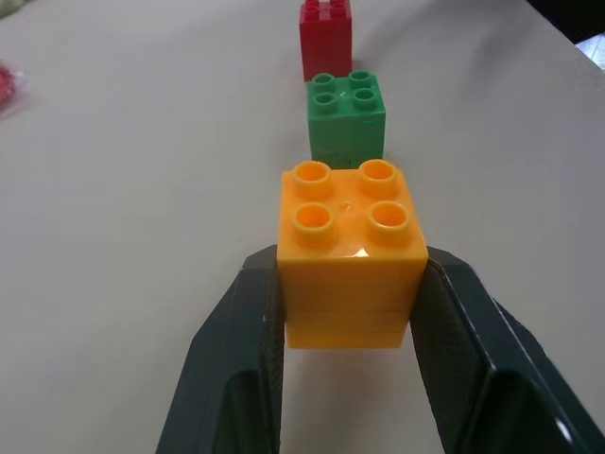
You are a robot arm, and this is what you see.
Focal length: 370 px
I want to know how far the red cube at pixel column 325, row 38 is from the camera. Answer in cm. 21.5
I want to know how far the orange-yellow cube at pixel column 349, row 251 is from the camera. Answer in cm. 8.0
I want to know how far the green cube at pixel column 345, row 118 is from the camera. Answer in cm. 15.3
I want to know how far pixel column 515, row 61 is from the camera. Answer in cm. 22.4
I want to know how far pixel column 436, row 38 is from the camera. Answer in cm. 25.4
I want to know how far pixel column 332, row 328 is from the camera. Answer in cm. 9.4
